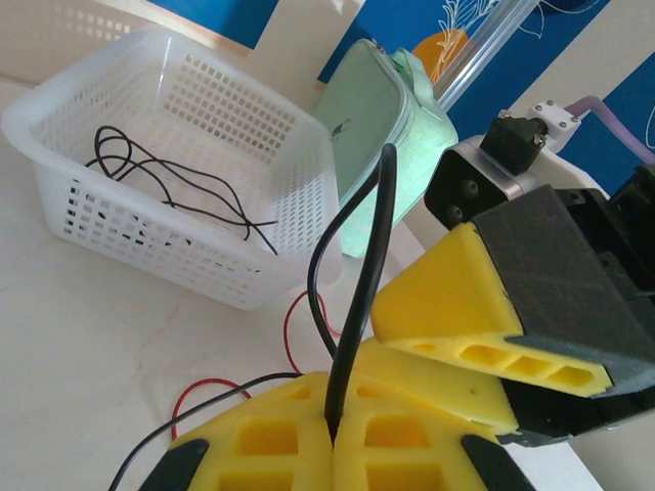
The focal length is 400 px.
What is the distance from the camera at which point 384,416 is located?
7.2 cm

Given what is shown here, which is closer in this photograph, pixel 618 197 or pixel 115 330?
pixel 618 197

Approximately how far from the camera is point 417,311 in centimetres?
10.7

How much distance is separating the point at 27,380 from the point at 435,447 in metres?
0.287

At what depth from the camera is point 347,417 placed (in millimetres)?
70

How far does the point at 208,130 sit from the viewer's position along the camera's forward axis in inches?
22.26

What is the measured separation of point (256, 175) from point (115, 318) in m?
0.313

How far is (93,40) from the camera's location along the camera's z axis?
1.559 feet

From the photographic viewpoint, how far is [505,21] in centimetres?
71.1

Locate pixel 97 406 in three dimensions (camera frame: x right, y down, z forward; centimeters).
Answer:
(-15.3, 10.8, 26.5)

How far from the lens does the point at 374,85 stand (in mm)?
502

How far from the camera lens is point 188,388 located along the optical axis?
30.6 centimetres

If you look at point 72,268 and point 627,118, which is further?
point 627,118

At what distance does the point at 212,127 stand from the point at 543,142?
0.483 meters

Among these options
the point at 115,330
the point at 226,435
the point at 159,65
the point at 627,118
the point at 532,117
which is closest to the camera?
the point at 226,435

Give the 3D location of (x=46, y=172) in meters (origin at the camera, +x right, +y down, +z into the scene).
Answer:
(-0.188, -0.048, 0.266)

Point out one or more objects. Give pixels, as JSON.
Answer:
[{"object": "black cable", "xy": [368, 278]}]

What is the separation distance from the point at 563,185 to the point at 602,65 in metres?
0.628
